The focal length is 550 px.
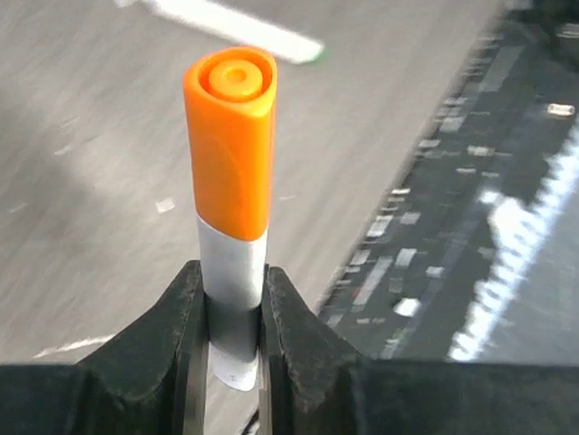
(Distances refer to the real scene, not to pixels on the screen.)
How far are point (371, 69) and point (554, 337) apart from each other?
0.256 meters

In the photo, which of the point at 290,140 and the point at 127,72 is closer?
the point at 127,72

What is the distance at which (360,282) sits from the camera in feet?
1.133

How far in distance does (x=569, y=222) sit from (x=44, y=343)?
372 mm

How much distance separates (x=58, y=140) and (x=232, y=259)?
0.608 feet

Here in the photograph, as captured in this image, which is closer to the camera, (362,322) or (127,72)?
(127,72)

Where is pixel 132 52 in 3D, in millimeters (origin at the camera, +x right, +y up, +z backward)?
(-78, 81, -263)

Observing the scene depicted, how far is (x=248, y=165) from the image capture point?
7.9 centimetres

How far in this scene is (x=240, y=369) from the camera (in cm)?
13.4

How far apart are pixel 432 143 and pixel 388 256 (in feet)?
0.254

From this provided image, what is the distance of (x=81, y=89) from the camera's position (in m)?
0.254

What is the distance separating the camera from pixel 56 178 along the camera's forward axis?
25.3 cm

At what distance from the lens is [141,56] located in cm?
26.5

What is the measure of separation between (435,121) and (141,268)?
8.11 inches

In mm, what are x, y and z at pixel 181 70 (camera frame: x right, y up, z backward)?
(-56, 75, -276)

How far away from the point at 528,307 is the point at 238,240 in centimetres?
37.3

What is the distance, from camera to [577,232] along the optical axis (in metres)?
0.432

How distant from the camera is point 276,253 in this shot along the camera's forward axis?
315mm

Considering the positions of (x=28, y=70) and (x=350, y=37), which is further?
(x=350, y=37)

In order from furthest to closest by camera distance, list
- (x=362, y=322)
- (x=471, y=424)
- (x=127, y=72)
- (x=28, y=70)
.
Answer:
(x=362, y=322), (x=127, y=72), (x=28, y=70), (x=471, y=424)

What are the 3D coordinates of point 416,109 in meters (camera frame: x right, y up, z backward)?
(0.078, 0.067, -0.350)

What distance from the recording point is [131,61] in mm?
263

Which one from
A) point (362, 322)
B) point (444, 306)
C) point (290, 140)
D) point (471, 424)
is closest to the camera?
point (471, 424)
